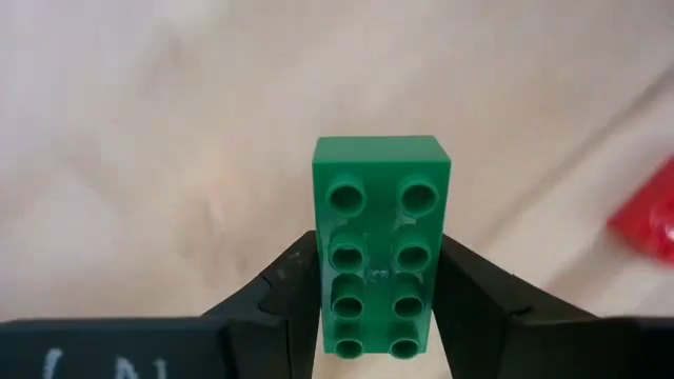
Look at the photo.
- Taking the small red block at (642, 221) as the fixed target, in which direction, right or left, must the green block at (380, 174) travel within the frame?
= right
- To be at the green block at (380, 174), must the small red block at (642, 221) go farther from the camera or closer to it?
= closer
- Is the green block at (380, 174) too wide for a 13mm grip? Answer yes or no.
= Yes
